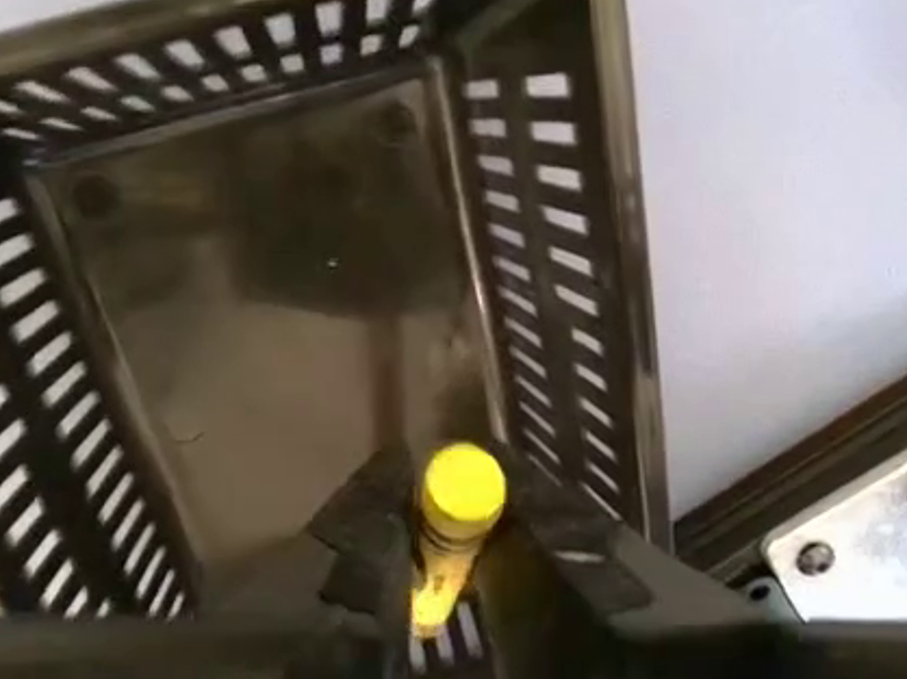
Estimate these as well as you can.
What lateral and vertical jog brings the TCP onto the line toward the black tray near (250,291) in centimetres? A rough figure will do. Answer in a sentence. It needs 4 centimetres left and 2 centimetres up.
If the gripper moves 6.2 centimetres in the direction it points, is it still short of the black tray near (250,291), or not? (Y/N) N
fingers to the yellow crayon near (452,517) how far
(Unit: centimetres) A rough figure will do. Answer in a sentence. Distance is 3 centimetres.
